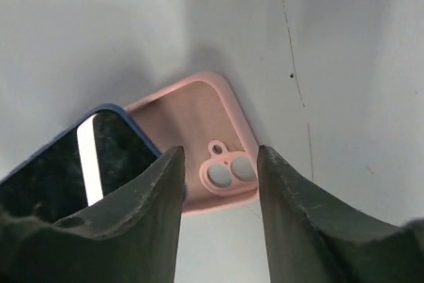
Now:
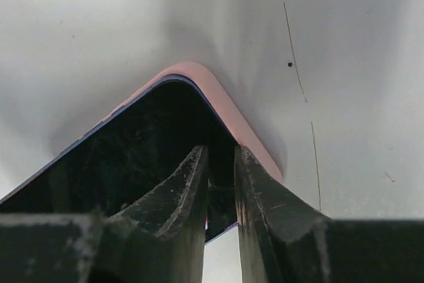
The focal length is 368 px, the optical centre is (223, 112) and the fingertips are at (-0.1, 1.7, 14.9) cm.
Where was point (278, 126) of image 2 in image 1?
[279, 125]
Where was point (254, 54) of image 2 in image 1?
[263, 67]
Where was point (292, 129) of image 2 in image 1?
[290, 128]
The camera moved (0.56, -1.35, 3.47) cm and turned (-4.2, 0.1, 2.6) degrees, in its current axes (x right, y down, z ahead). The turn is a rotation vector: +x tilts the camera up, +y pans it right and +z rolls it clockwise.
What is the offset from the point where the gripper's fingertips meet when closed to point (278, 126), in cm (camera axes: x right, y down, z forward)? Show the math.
Same point in image 1: (279, 125)
Lens distortion: small
With the camera's turn undone = (279, 125) rotated by (4.2, -0.1, -2.6) degrees = (278, 95)
Disparity in y = 95 − 126 = -31 px
Pixels from centre = 95 − 112 = -17 px
Depth = (focal length × move down − pixels from centre × move ahead) ÷ disparity = (368 × (-1.35) − (-17) × 3.47) ÷ (-31) = (-496.8 − (-58.99)) ÷ (-31) = -437.81 ÷ (-31) = 14.1 cm
Right of the camera = (x − centre x) × depth ÷ focal length = (278 − 223) × 14.1 ÷ 368 = 2.1 cm
Down from the camera = (y − centre y) × depth ÷ focal length = (126 − 112) × 14.1 ÷ 368 = 0.5 cm
Offset = (right, down, depth) − fingertips = (2.1, 0.5, 14.1) − (-0.1, 1.7, 14.9) = (2.2, -1.2, -0.8) cm
If I closed now, would that point be between the fingertips? maybe
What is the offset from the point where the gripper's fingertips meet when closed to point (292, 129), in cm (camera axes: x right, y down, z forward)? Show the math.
Same point in image 1: (290, 128)
Lens distortion: small
With the camera's turn undone = (290, 128) rotated by (4.2, -0.1, -2.6) degrees = (289, 98)
Disparity in y = 98 − 129 = -31 px
Pixels from centre = 98 − 112 = -14 px
Depth = (focal length × move down − pixels from centre × move ahead) ÷ disparity = (368 × (-1.35) − (-14) × 3.47) ÷ (-31) = (-496.8 − (-48.58)) ÷ (-31) = -448.22 ÷ (-31) = 14.5 cm
Right of the camera = (x − centre x) × depth ÷ focal length = (292 − 223) × 14.5 ÷ 368 = 2.7 cm
Down from the camera = (y − centre y) × depth ÷ focal length = (129 − 112) × 14.5 ÷ 368 = 0.7 cm
Offset = (right, down, depth) − fingertips = (2.7, 0.7, 14.5) − (-0.1, 1.7, 14.9) = (2.8, -1.0, -0.4) cm
If I closed now, would that point be between the fingertips? maybe
